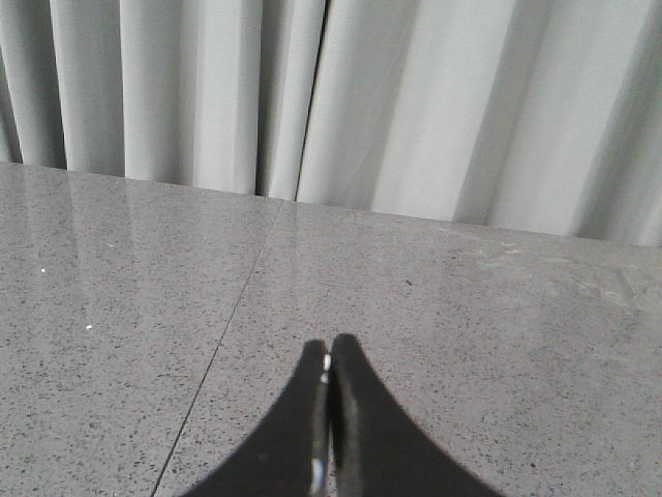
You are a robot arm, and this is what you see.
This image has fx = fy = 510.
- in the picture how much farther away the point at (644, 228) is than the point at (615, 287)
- Around 0.126 m
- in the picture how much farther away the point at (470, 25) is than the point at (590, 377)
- Around 0.192 m
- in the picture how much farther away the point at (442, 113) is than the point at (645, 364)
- Around 0.217 m
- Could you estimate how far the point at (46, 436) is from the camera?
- Around 0.324 m
